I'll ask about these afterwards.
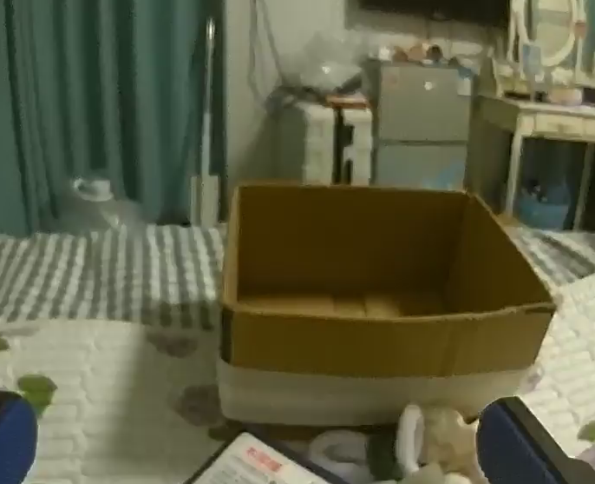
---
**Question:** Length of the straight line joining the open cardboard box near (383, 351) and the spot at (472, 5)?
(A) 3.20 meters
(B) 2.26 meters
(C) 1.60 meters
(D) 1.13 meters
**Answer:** B

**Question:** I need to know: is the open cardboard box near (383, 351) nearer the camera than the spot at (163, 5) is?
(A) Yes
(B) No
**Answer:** A

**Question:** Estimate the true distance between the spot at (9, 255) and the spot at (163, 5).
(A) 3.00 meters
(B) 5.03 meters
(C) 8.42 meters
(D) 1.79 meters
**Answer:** D

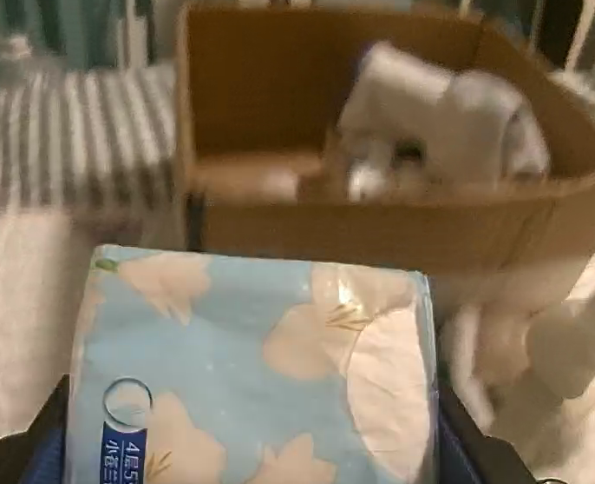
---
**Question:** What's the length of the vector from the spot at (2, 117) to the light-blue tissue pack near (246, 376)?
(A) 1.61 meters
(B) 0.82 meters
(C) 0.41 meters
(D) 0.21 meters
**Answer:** C

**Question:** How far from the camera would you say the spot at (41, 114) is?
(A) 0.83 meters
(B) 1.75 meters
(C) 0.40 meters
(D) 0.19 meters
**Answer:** C

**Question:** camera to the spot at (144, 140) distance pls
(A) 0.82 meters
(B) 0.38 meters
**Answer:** B

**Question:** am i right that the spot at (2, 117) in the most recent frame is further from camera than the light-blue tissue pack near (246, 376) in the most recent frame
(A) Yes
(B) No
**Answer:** A

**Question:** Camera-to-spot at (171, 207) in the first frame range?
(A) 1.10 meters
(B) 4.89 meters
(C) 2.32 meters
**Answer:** C

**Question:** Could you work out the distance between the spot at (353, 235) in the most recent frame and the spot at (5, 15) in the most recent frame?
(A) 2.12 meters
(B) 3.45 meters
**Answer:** A

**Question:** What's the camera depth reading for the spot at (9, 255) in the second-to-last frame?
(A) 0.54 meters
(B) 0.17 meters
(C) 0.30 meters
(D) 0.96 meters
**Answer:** A

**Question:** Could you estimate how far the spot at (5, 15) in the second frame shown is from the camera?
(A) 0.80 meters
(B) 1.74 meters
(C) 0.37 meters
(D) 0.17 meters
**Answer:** B

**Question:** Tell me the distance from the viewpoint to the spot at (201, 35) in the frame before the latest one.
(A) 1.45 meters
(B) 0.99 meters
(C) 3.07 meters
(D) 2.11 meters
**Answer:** D

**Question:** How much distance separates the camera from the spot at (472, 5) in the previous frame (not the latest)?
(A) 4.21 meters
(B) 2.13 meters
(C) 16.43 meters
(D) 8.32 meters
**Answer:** B

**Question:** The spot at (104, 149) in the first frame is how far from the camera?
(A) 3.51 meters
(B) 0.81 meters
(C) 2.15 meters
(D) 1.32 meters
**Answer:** C

